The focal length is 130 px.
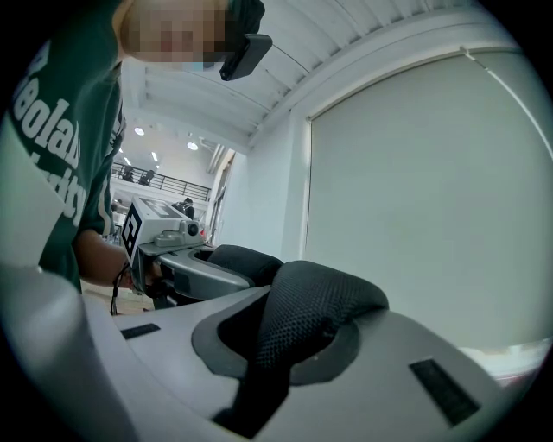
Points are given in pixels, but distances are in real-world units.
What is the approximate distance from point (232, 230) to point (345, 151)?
1.923 meters

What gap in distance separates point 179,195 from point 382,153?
28.635 feet

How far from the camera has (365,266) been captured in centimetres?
68.4

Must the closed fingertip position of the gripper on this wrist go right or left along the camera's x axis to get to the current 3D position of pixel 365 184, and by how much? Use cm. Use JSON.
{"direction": "right", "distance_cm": 62.1}

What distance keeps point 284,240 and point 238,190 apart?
1.712 metres

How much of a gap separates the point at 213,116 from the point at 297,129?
1626 millimetres

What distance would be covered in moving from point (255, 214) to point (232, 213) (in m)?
1.043

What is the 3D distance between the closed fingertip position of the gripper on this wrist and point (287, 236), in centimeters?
92.5

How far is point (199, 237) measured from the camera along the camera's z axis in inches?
7.03

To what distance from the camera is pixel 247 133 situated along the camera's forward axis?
2177 mm

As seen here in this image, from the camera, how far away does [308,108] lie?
1255 mm

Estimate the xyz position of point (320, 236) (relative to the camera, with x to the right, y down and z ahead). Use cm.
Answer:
(34.9, 12.7, 101.3)

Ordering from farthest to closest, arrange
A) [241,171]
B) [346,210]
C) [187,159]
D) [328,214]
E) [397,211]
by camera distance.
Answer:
[187,159]
[241,171]
[328,214]
[346,210]
[397,211]

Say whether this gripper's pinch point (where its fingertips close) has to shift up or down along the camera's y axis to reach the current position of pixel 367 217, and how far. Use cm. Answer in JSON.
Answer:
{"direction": "up", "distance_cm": 7.9}

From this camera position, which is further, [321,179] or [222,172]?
[222,172]

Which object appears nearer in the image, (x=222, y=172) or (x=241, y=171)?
(x=241, y=171)

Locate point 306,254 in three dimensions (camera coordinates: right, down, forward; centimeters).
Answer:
(25.3, 28.2, 108.0)

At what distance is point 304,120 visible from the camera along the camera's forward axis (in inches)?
53.42

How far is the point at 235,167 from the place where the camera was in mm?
3095

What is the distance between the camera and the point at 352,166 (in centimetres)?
87.7

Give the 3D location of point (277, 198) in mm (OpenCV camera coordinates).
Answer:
(11, -215, 1201)

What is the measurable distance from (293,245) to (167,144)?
9.362 metres

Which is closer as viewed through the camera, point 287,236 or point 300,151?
point 287,236

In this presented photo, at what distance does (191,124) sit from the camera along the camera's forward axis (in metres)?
1.619

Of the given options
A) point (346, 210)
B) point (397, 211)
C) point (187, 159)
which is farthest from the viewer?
point (187, 159)

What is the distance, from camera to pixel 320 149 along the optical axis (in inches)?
47.00

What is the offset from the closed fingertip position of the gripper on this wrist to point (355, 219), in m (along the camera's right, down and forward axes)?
(0.540, -0.063, 0.698)
